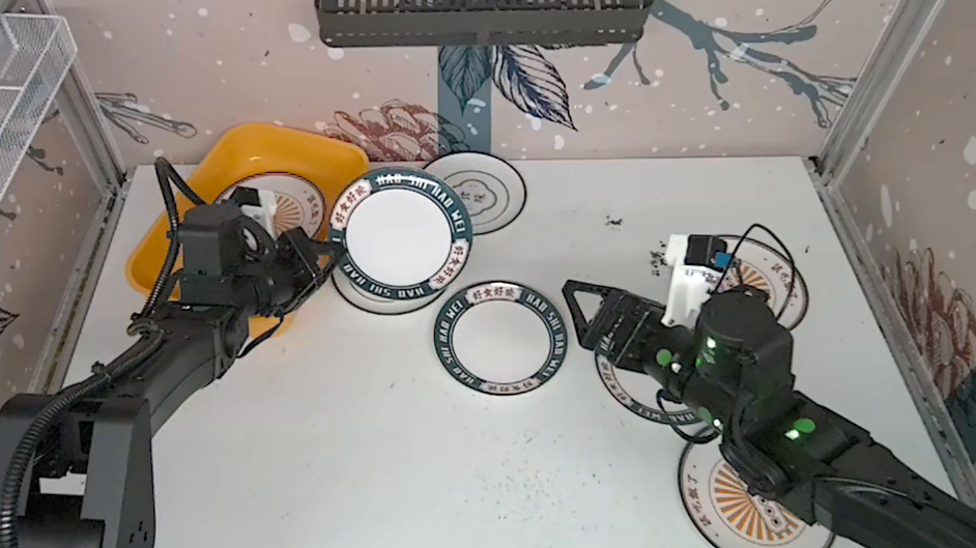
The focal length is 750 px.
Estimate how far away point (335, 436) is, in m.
0.940
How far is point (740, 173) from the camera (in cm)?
121.2
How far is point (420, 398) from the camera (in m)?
0.972
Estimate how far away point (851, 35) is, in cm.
108.3
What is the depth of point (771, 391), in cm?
59.9
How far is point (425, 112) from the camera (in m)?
1.195
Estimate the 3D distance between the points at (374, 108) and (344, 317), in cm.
34.6
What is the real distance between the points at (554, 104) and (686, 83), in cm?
20.2
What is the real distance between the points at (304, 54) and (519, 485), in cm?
67.3
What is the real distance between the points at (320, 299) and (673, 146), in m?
0.633
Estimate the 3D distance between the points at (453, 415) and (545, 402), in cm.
11.9
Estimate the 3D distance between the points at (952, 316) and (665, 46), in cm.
52.4
